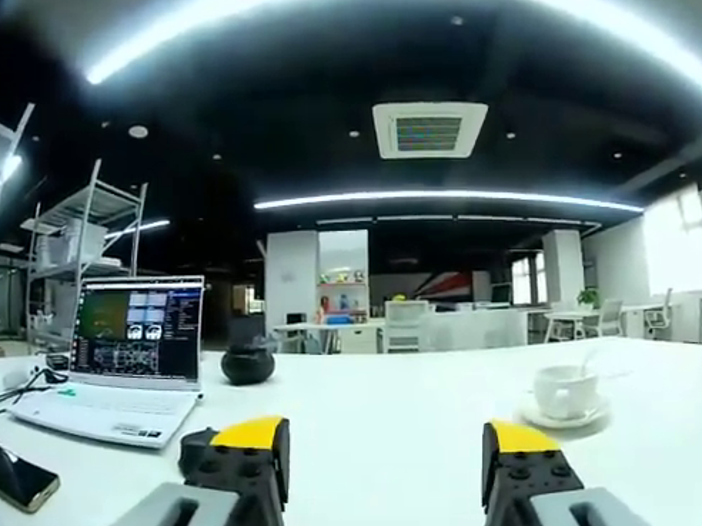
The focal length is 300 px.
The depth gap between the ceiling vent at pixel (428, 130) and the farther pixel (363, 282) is 1.75 m.
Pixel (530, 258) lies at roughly 5.28 m from the camera.
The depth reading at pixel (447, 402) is 0.47 m.
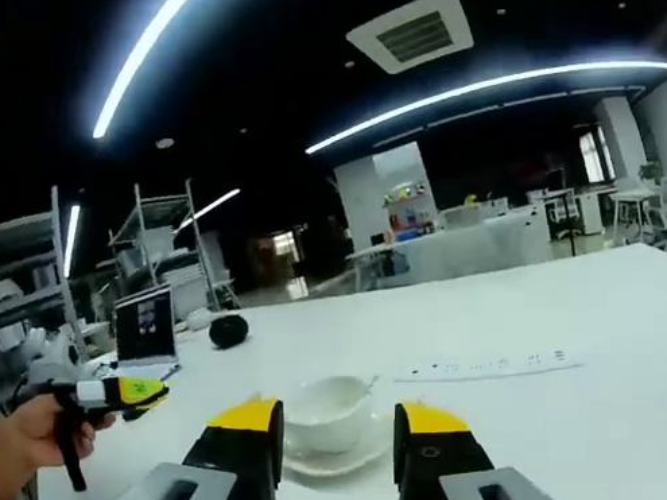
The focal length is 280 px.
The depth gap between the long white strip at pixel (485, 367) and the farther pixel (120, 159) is 2.23 m.
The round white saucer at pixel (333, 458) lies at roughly 0.24 m from the camera.
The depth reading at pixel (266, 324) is 1.02 m.
